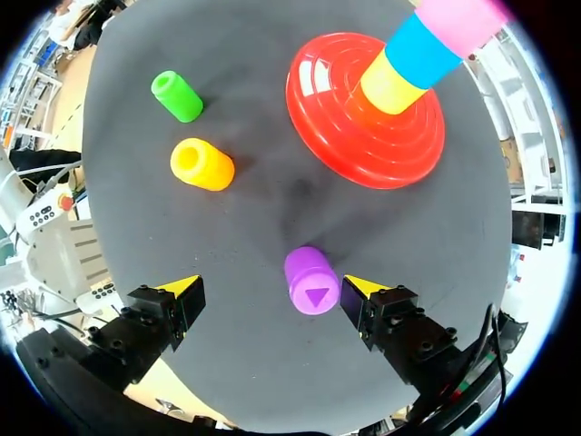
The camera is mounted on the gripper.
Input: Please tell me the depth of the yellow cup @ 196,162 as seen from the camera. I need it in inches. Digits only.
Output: 4.1
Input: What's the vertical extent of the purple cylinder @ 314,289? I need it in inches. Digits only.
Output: 2.1
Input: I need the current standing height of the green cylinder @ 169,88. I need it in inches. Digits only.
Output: 2.1
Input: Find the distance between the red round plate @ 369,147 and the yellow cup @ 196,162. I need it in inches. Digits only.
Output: 4.7
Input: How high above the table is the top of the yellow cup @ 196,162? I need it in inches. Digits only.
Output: 2.1
